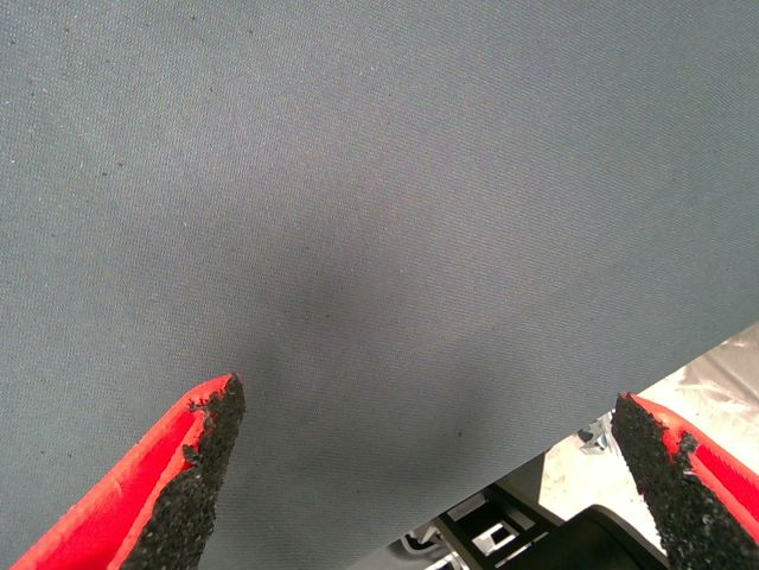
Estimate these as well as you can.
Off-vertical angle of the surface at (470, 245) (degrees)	90
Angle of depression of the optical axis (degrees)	71
